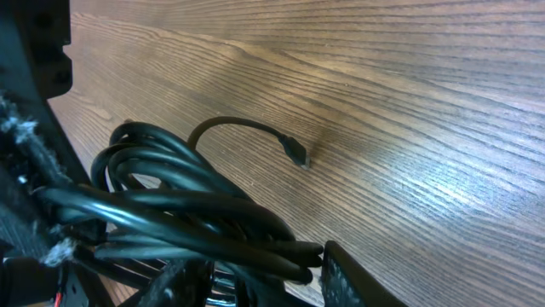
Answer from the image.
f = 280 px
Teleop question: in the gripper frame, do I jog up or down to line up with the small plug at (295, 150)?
down

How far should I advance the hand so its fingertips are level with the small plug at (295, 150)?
14.5 centimeters

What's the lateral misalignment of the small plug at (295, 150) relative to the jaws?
right: 2.1 centimeters

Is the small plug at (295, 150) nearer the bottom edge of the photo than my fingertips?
no

